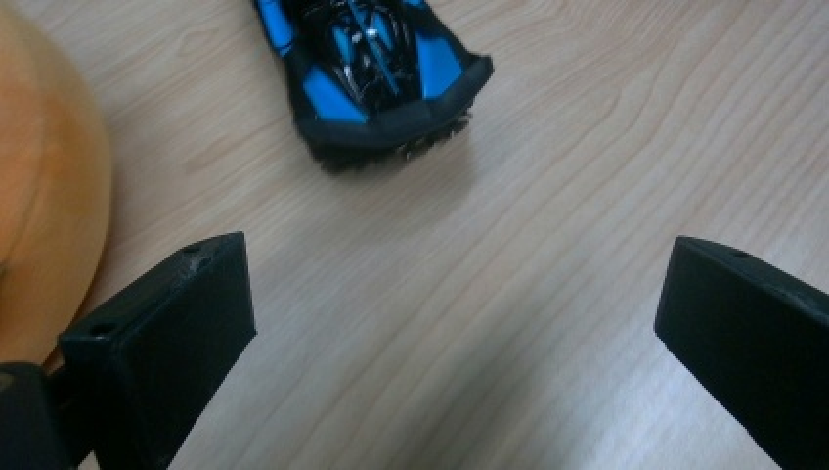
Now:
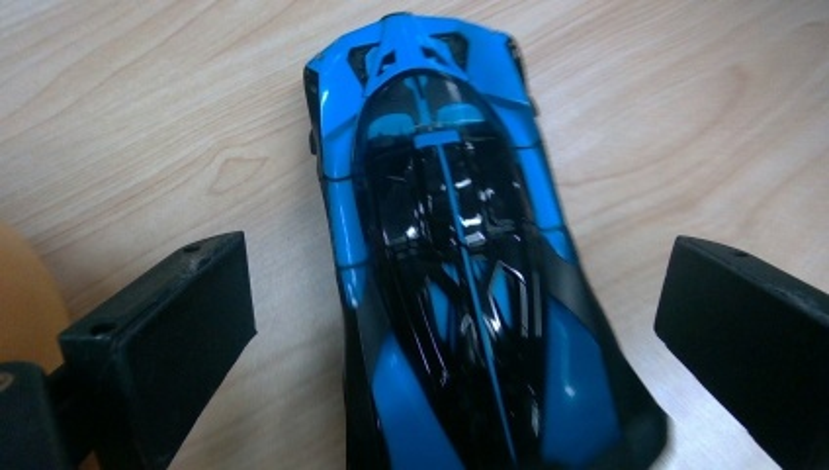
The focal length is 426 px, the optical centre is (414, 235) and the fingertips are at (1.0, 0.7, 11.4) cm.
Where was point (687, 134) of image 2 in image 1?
out of view
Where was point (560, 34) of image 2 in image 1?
out of view
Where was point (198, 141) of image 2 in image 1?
[164, 28]
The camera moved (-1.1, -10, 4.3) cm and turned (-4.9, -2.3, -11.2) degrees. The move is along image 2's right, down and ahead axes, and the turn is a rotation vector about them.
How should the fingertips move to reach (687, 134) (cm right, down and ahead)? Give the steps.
Match in image 1: out of view, so can't triangulate
Depth: about 14.8 cm
Right of the camera = (x - centre x) * depth / focal length = (687 - 414) * 14.8 / 426 = 9.5 cm
Down from the camera = (y - centre y) * depth / focal length = (134 - 235) * 14.8 / 426 = -3.5 cm
From the fingertips = (right, down, depth) - fingertips = (9.5, -3.5, 14.8) - (1.0, 0.7, 11.4) = (8.5, -4.2, 3.4) cm
If I closed now, would that point be between the fingertips? no
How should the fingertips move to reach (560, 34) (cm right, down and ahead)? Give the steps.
Match in image 1: out of view, so can't triangulate
Depth: about 16.2 cm
Right of the camera = (x - centre x) * depth / focal length = (560 - 414) * 16.2 / 426 = 5.6 cm
Down from the camera = (y - centre y) * depth / focal length = (34 - 235) * 16.2 / 426 = -7.6 cm
From the fingertips = (right, down, depth) - fingertips = (5.6, -7.6, 16.2) - (1.0, 0.7, 11.4) = (4.6, -8.3, 4.8) cm
If I closed now, would that point be between the fingertips? no
